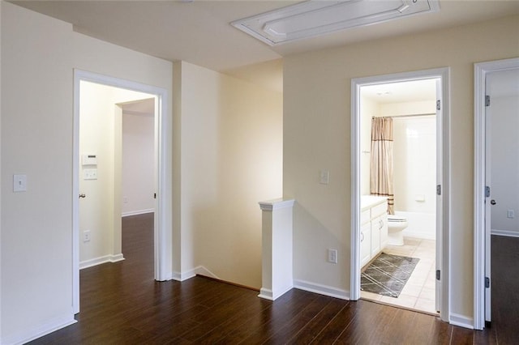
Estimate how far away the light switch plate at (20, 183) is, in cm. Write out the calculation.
Edge pixels: (19, 174), (19, 192)
Actual size: about 13.0 cm
Size in the image = 192 - 174 = 18 px
Focal length: about 340 px
Depth = focal length * actual size / size in the image = 340 * 13.0 / 18 = 245.6 cm
